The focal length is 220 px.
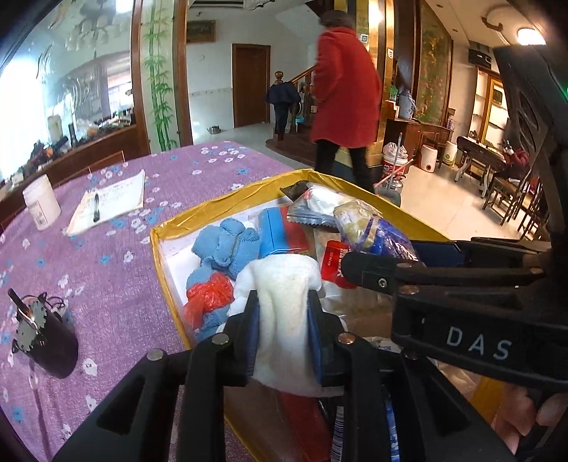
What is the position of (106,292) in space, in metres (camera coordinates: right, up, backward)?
(-0.196, -0.058, -0.178)

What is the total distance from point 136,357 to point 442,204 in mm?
2704

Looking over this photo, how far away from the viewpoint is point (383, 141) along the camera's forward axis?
202.8cm

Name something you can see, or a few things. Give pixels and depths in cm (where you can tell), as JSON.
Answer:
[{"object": "black cup", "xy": [46, 338]}, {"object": "white jar", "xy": [41, 206]}, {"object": "white fluffy cloth", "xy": [284, 281], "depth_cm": 11.3}, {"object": "red plastic bag", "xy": [209, 295], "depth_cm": 14.6}, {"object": "pen", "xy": [96, 209], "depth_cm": 31.0}, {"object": "yellow-rimmed box", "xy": [227, 210], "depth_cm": 25.3}]

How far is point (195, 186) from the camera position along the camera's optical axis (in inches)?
14.72

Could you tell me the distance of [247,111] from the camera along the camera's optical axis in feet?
14.176

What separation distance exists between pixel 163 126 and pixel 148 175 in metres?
0.875

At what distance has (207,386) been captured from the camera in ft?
0.181

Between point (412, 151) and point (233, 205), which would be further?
point (412, 151)

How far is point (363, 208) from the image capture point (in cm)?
13.7

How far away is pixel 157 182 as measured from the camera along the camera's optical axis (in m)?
0.402

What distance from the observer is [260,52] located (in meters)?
3.552

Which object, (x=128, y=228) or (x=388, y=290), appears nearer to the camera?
(x=388, y=290)

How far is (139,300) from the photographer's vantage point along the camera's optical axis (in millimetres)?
178

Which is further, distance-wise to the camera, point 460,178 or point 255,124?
point 255,124

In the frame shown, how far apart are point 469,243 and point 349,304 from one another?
9.2 cm

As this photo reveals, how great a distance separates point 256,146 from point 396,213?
3.272 metres

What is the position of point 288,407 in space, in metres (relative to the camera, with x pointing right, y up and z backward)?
(0.003, -0.107, -0.110)
